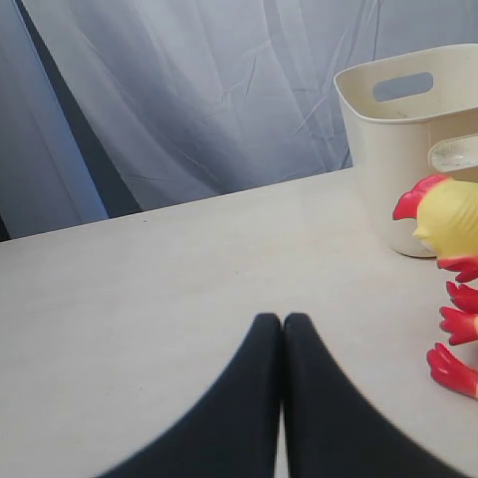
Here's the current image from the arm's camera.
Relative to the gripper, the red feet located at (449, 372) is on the right.
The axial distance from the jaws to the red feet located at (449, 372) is 6 inches.
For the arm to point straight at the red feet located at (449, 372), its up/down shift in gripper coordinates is 5 inches down.
